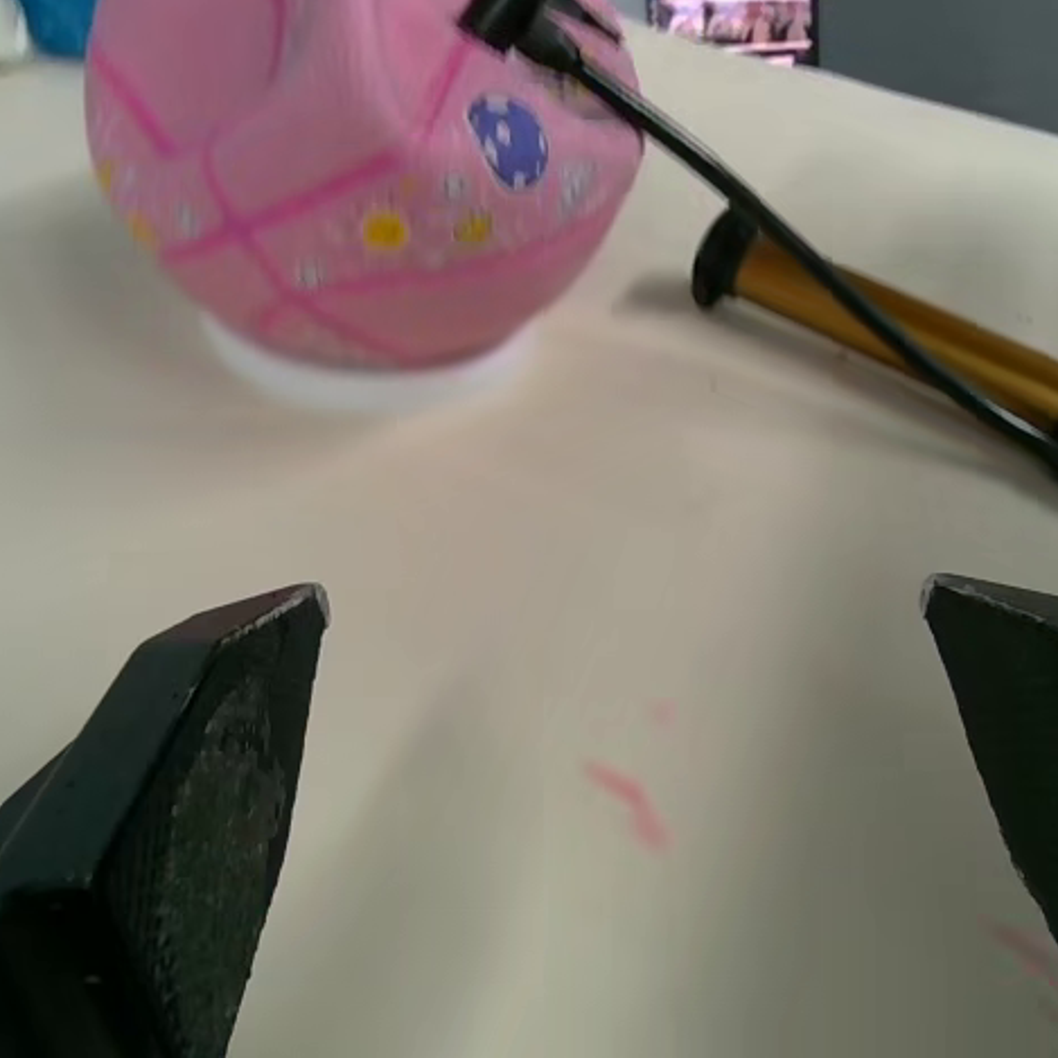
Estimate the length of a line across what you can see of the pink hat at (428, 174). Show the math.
True size ≈ 14.7 cm
Opposite edges: (98, 174), (635, 174)
Size in pixels = 635 - 98 = 537 px
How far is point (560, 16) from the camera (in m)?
0.253
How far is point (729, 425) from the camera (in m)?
0.295
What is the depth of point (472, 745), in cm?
18.7
